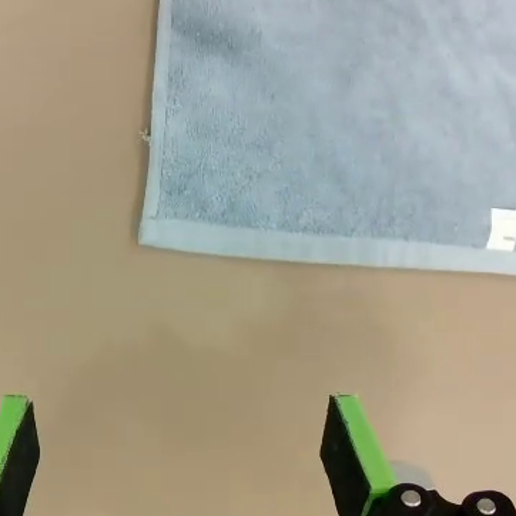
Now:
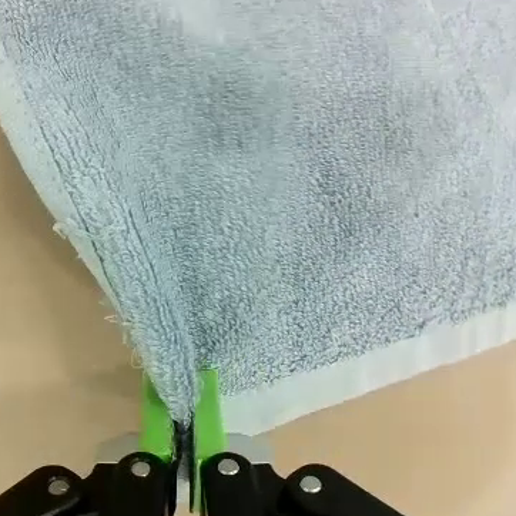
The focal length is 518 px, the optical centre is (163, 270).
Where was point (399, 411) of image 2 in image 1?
[318, 299]
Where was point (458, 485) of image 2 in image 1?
[354, 388]
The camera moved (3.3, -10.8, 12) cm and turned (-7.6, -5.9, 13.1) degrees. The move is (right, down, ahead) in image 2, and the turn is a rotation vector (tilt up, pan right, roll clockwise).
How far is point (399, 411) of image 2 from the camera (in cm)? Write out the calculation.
Same point in image 1: (318, 299)
Lens distortion: too large to triangulate
Depth ≈ 19.2 cm
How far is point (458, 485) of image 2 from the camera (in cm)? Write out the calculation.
Same point in image 1: (354, 388)
Lens distortion: too large to triangulate
Depth ≈ 22.0 cm
